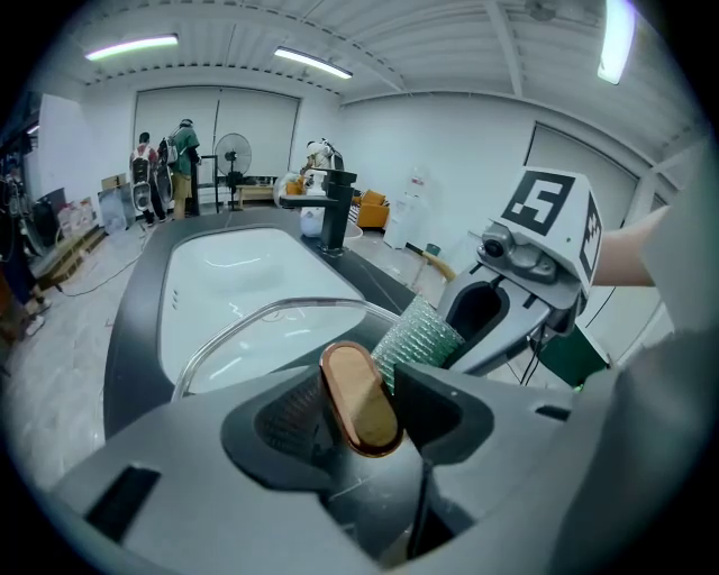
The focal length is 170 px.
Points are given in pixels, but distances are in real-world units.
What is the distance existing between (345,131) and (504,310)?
16.025 ft

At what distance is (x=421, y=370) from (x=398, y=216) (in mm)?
2842

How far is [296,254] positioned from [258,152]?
14.617ft

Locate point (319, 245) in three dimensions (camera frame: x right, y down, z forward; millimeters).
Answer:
(-93, -95, 399)

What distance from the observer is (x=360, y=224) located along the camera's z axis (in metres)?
2.899

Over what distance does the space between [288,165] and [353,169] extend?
1698 millimetres

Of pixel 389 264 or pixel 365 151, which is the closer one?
pixel 389 264

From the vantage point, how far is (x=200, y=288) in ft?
1.001

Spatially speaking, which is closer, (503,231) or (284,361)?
(503,231)

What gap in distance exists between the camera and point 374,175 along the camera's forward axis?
3.088 m

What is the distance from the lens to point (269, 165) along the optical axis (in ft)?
10.803

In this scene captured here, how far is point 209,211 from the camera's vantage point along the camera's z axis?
7.583ft

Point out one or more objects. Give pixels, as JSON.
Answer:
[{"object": "glass pot lid", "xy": [263, 337]}]

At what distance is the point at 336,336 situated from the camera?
20.5 cm

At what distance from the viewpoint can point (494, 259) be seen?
0.421ft

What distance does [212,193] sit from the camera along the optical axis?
2627 mm

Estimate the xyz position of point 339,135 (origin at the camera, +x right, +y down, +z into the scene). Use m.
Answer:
(-0.445, -3.722, 3.389)

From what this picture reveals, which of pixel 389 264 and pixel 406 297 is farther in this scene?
pixel 389 264
